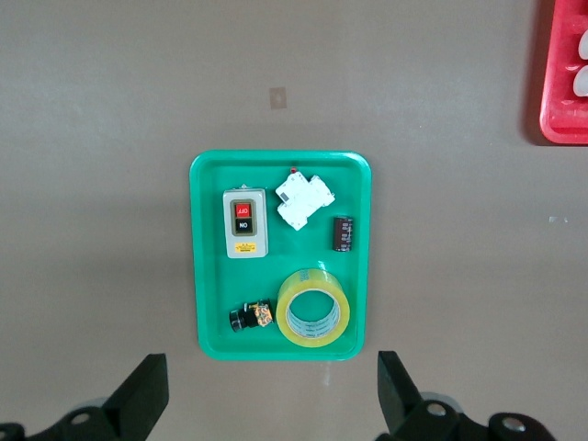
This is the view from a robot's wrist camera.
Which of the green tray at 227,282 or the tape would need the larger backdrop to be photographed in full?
The green tray

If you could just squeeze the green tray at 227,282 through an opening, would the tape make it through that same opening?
Yes

